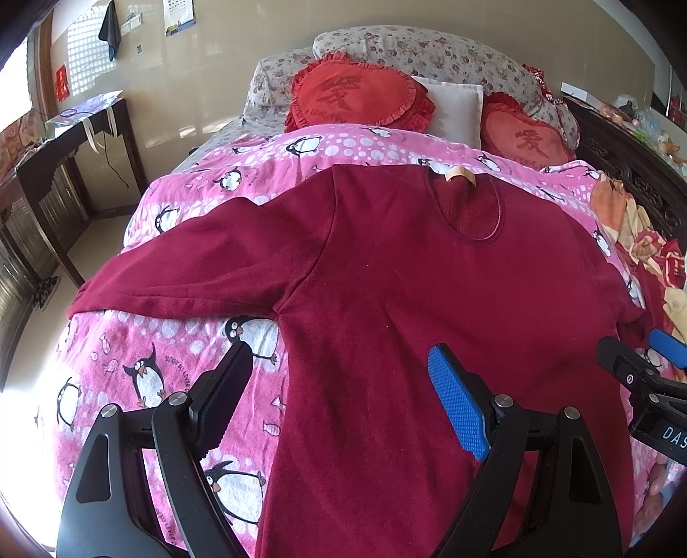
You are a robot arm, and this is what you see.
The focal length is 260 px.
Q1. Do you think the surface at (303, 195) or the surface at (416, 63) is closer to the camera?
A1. surface at (303, 195)

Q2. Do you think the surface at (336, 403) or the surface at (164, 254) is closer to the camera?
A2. surface at (336, 403)

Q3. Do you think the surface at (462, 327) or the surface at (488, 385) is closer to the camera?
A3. surface at (488, 385)

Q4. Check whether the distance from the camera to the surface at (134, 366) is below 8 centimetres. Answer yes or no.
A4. no

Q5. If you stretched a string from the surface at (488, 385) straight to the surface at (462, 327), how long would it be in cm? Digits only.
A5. 5.7

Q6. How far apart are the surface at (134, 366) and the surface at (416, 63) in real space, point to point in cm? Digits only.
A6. 102.2

